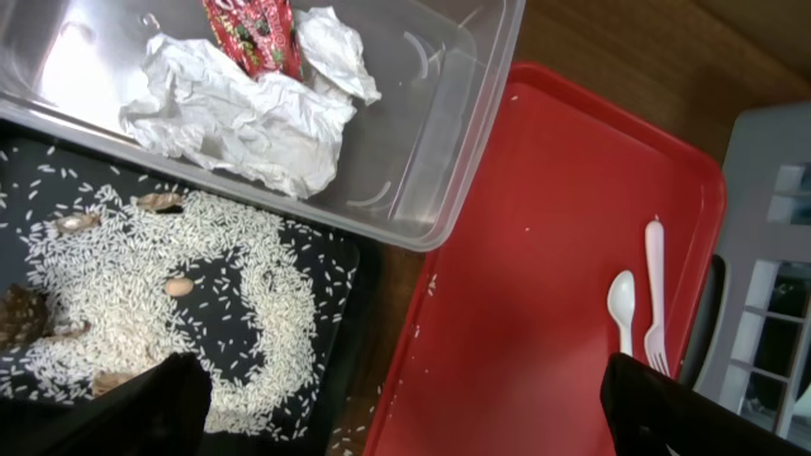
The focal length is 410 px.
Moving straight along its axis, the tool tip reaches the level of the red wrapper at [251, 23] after 23.1cm.
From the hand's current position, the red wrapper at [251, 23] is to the left.
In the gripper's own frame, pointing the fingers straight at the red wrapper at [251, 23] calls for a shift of 10.2cm to the left and 7.6cm up.
